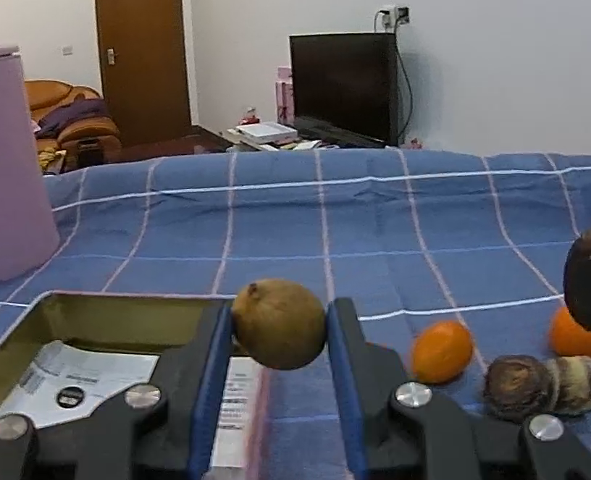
[INFO] viewer distance to the spot at (563, 22): 99 centimetres.
[INFO] depth to the spot at (432, 394): 8 centimetres.
[INFO] lens-to-spot at (269, 230) distance: 42 centimetres.
[INFO] sensor-to-spot at (110, 284) distance: 34 centimetres.
[INFO] the spot at (526, 61) camera depth: 116 centimetres.
